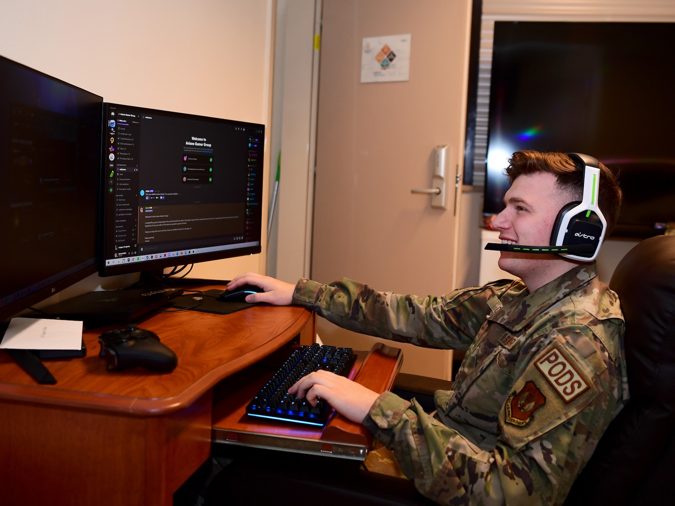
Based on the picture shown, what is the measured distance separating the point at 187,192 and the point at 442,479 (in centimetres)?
89

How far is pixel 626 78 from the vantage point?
2571 millimetres

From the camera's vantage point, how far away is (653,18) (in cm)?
269

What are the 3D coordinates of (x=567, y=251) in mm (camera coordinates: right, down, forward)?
(461, -3, 1044)

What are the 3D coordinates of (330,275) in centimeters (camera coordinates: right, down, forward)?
(-4, 12, 279)

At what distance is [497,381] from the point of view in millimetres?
1034

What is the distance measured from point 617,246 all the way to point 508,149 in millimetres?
813

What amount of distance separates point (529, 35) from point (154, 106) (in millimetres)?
1981

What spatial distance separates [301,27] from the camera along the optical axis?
2629 millimetres

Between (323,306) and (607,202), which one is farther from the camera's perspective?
(323,306)

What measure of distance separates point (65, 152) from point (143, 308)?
14.4 inches

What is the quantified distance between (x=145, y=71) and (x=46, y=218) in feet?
2.49

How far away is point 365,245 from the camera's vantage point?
270cm

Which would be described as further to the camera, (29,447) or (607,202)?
(607,202)

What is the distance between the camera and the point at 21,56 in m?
1.13

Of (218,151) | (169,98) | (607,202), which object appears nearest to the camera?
(607,202)

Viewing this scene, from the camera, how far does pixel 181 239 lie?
4.40 feet

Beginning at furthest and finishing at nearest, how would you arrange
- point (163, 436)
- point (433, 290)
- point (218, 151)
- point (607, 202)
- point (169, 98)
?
point (433, 290) → point (169, 98) → point (218, 151) → point (607, 202) → point (163, 436)

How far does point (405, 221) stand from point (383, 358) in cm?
138

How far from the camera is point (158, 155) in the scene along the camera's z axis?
1241 mm

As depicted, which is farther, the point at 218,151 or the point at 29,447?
the point at 218,151

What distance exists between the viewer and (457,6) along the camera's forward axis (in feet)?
7.90

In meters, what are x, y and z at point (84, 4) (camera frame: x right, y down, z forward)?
(-0.61, -0.60, 1.29)
